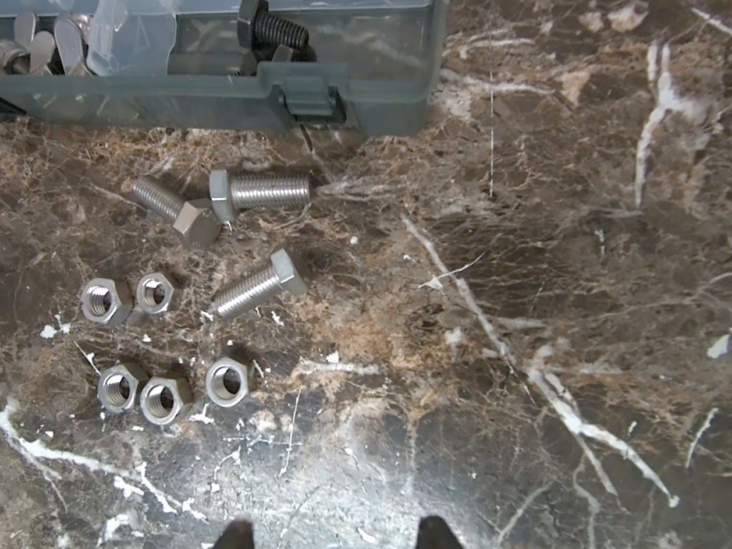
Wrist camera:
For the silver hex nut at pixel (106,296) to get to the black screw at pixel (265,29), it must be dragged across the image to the right.
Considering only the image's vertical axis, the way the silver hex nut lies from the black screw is down.
